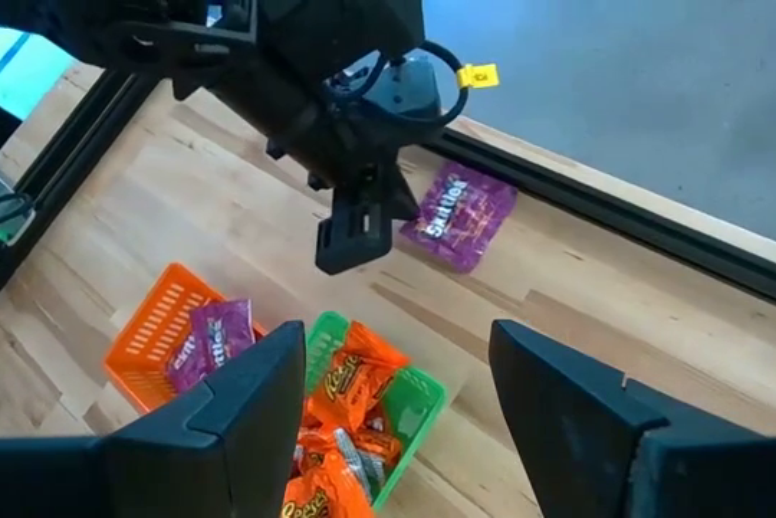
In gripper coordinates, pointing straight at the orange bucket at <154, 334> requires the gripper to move down.
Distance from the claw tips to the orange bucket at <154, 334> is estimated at 39 cm.
